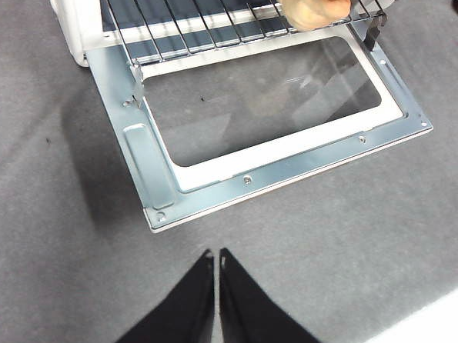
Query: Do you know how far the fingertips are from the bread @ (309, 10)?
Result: 228 millimeters
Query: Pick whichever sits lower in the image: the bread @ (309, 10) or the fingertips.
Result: the fingertips
